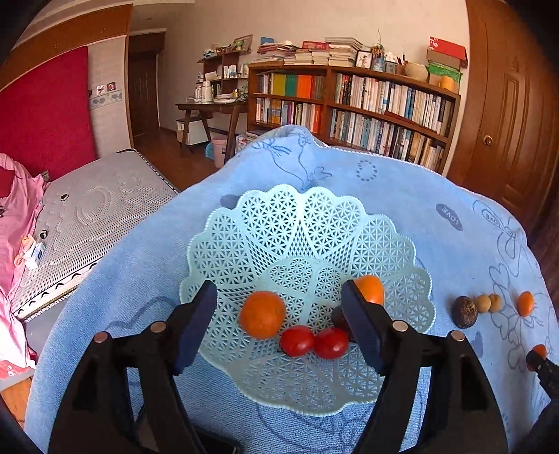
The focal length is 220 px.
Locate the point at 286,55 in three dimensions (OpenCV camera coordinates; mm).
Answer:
(67, -1297, 1217)

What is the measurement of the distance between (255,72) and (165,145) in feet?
7.186

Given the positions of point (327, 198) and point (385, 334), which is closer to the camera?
point (385, 334)

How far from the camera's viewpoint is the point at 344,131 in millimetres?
1273

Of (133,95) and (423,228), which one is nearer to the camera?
(423,228)

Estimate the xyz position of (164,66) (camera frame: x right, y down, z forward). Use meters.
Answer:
(-2.463, -3.546, 3.213)

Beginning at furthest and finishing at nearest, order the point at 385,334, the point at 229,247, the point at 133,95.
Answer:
the point at 133,95
the point at 229,247
the point at 385,334

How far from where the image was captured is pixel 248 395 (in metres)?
0.089

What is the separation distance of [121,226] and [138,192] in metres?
0.325

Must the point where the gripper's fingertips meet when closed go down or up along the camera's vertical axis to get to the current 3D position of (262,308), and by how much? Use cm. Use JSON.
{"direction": "down", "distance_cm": 2.3}

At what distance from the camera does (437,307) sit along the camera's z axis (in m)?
0.188

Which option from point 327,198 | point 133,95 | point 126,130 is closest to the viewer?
point 327,198

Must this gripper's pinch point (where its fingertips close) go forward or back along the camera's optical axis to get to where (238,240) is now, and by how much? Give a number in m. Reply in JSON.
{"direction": "forward", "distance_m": 0.075}

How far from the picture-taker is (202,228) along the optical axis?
0.192 metres

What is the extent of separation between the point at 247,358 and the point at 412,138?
4.290 feet

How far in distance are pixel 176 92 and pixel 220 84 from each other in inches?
79.34

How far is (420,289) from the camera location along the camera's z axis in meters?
0.162

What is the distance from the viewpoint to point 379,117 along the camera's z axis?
3.390ft

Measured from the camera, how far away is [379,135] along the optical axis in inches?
44.03

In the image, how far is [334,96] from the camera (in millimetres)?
1198

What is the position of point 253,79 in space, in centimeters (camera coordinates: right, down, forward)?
(-20.6, -131.1, 155.6)

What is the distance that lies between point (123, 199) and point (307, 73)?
1.495 meters

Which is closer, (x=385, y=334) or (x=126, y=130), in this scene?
(x=385, y=334)

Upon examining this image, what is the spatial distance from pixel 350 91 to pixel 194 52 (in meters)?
2.843

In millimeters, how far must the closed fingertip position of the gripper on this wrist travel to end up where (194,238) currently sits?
77

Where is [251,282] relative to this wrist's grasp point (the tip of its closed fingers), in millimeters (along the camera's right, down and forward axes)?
(-24, 16, 70)

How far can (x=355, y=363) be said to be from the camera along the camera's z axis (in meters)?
0.140
